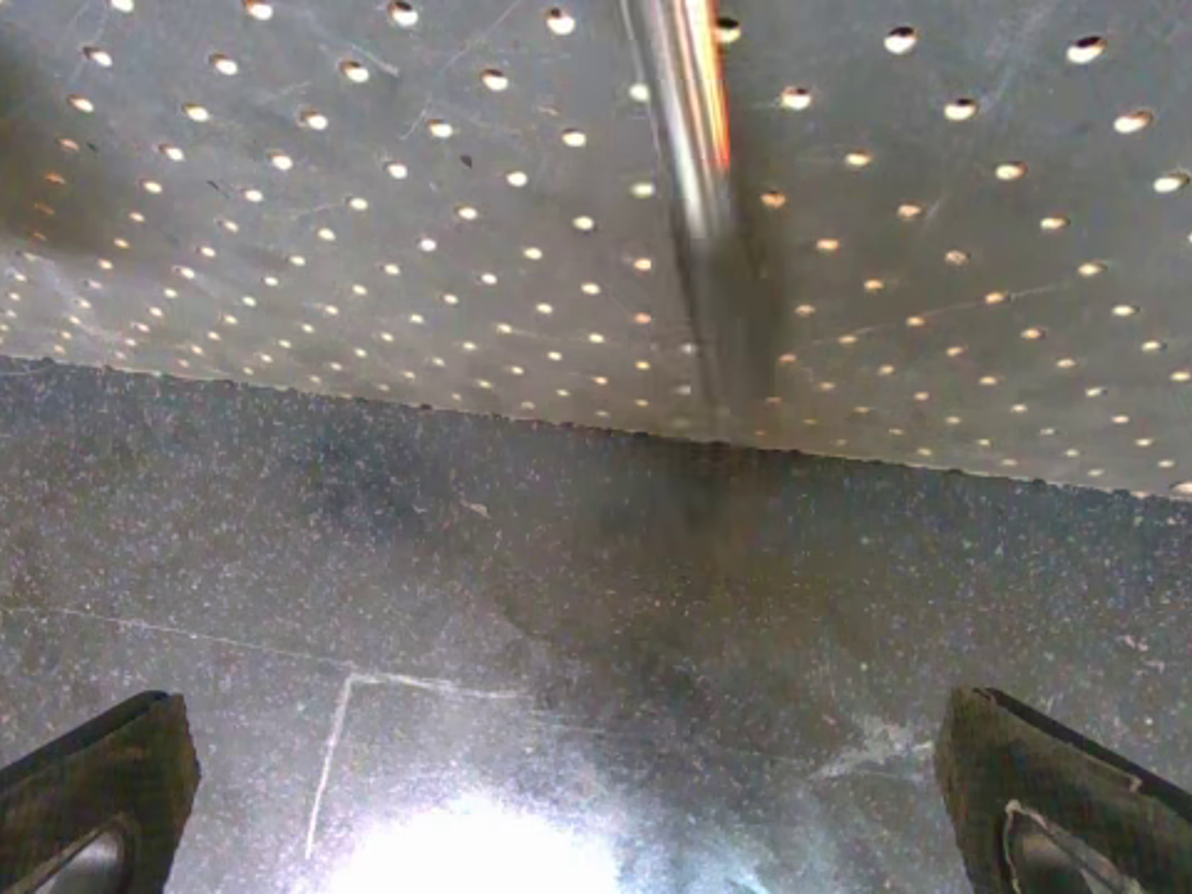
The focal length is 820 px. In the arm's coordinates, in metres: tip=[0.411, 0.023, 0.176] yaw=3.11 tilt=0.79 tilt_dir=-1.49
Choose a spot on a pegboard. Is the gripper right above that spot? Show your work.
Pegboard: at (314, 197)
Where the gripper would land: (631, 702)
Gap right in the image ≈ -0.069 m
Gap up in the image ≈ 0.112 m
Image right, in the arm's axes = (cos(yaw), sin(yaw)) = (cos(3.11), sin(3.11)) = (-1.000, 0.032)
Image up, in the arm's axes = (-sin(yaw), cos(yaw)) = (-0.032, -1.000)
Move = gap right × image right + gap up × image up = -0.069 × (-1.000, 0.032) + 0.112 × (-0.032, -1.000) = (0.065, -0.114) m
New position = tip + move = (0.411, 0.023) + (0.065, -0.114) = (0.476, -0.091) m
Distance to move = √(0.065² + (-0.114)²) = 0.131 m
Lined up (within 0.02 m)? 0.131 ≥ 0.02, so no
